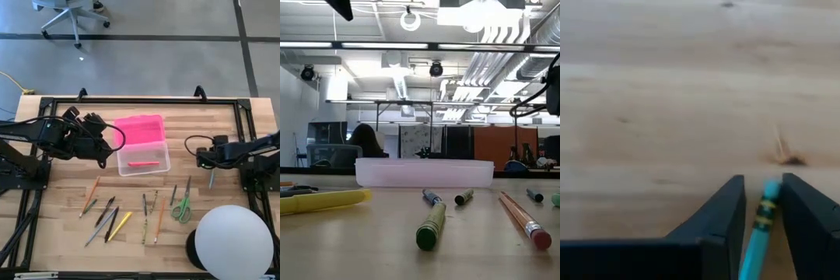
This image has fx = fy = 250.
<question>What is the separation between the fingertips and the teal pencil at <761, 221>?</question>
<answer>~0.6 in</answer>
